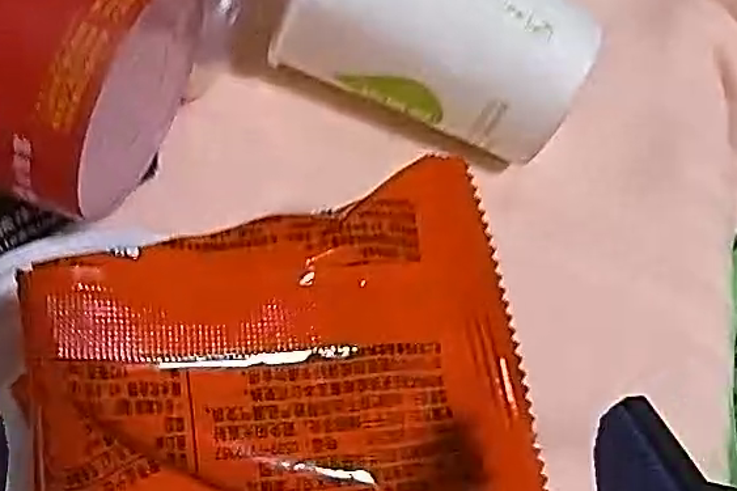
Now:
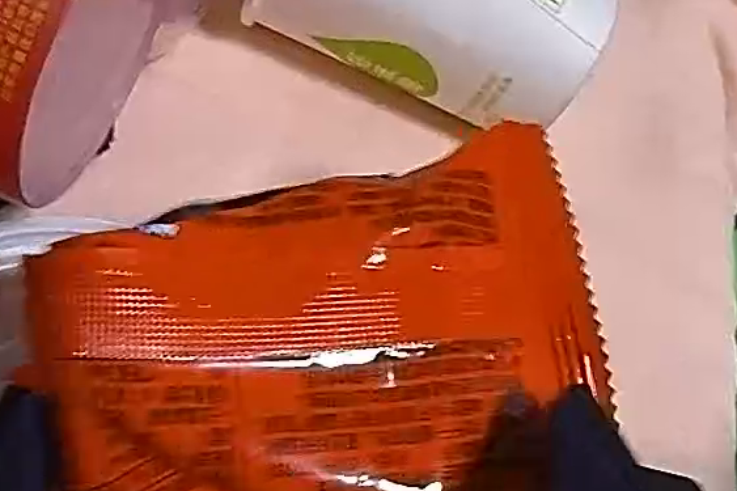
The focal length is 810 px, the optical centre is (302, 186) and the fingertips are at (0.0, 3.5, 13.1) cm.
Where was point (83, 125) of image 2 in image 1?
[130, 154]
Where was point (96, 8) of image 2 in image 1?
[138, 56]
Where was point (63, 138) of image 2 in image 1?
[113, 165]
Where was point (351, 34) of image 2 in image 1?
[363, 70]
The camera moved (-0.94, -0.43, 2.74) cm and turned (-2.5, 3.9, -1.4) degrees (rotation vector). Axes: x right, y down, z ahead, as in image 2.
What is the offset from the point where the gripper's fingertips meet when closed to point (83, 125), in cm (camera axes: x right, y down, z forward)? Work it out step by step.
Match in image 1: (130, 154)
Lens distortion: too large to triangulate
Estimated depth ≈ 13.5 cm
Right of the camera ≈ -3.8 cm
Down from the camera ≈ -1.0 cm
From the fingertips = (right, down, depth) - fingertips = (-3.8, -1.0, 13.5) - (0.0, 3.5, 13.1) = (-3.8, -4.5, 0.4) cm
Would closing now pinch that exact spot? no
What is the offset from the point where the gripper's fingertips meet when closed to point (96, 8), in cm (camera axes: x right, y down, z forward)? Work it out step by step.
Match in image 1: (138, 56)
Lens distortion: too large to triangulate
Estimated depth ≈ 11.6 cm
Right of the camera ≈ -3.1 cm
Down from the camera ≈ -2.6 cm
From the fingertips = (right, down, depth) - fingertips = (-3.1, -2.6, 11.6) - (0.0, 3.5, 13.1) = (-3.1, -6.1, -1.5) cm
Would closing now pinch that exact spot? no
